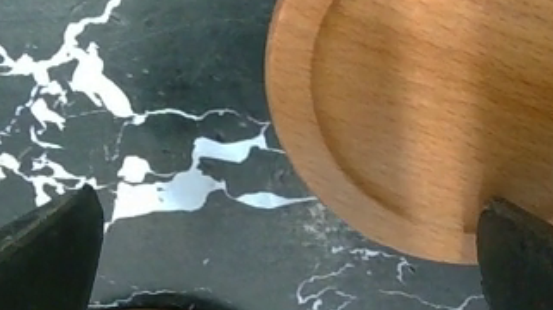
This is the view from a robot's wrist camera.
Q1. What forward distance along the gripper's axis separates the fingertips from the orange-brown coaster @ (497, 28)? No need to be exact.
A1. About 2 centimetres.

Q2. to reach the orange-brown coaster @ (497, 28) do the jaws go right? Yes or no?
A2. Yes.

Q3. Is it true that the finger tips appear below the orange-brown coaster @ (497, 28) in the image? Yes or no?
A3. Yes.

